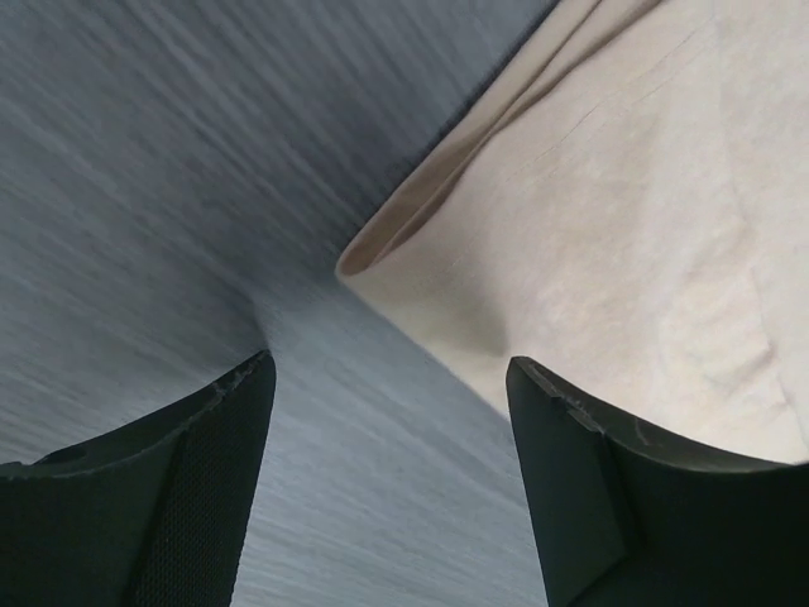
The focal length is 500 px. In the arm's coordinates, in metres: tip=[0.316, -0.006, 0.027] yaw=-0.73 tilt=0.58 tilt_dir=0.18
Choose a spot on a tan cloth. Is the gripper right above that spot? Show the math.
Tan cloth: pixel (604, 226)
Where the gripper would land: (377, 344)
Offset right in the image: about 0.086 m
Offset up in the image: about 0.031 m
Image right, in the arm's axes = (cos(yaw), sin(yaw)) = (cos(-0.73), sin(-0.73)) = (0.745, -0.667)
Image up, in the arm's axes = (-sin(yaw), cos(yaw)) = (0.667, 0.745)
Move = offset right * image right + offset up * image up = 0.086 * (0.745, -0.667) + 0.031 * (0.667, 0.745) = (0.085, -0.034) m
New position = tip + move = (0.316, -0.006) + (0.085, -0.034) = (0.401, -0.040) m
Distance to move = sqrt(0.085^2 + (-0.034)^2) = 0.092 m
Lined up (within 0.02 m)? 0.092 >= 0.02, so no
